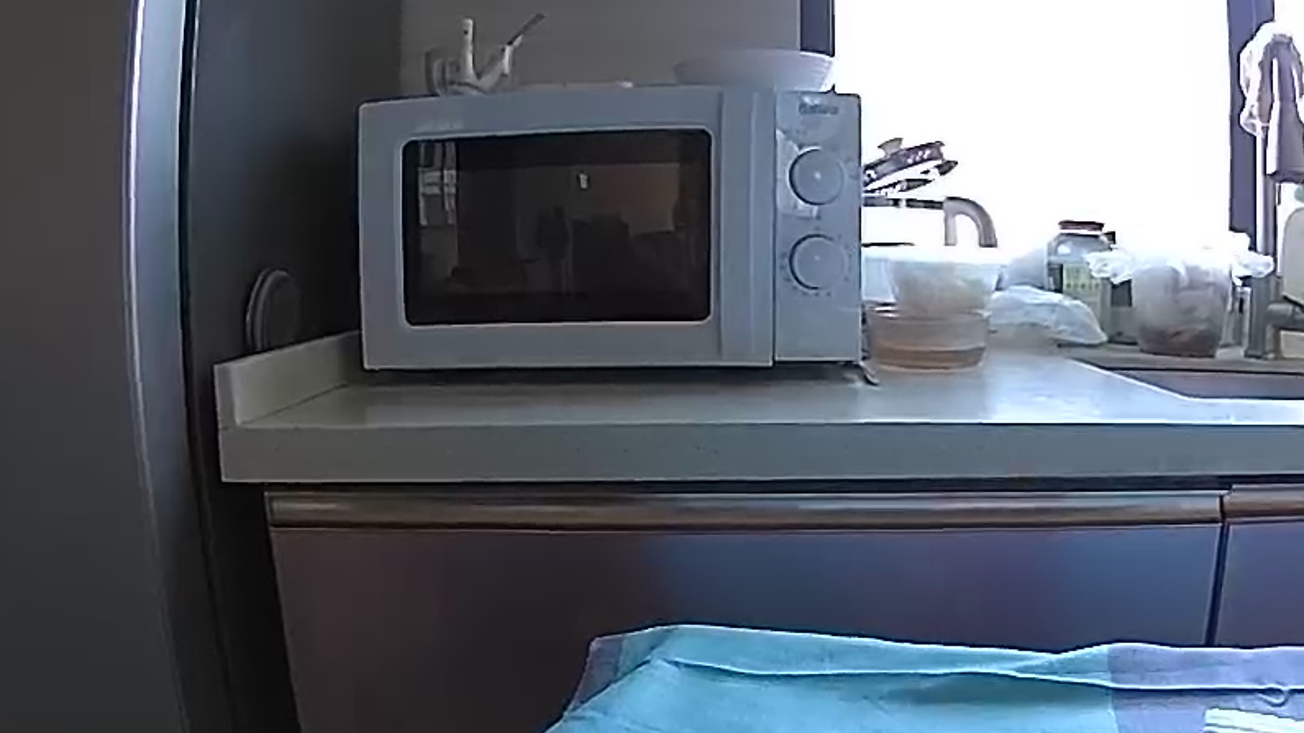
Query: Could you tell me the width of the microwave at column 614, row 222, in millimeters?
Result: 236 millimeters.
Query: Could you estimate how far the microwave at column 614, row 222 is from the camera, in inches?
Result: 32.3 inches.
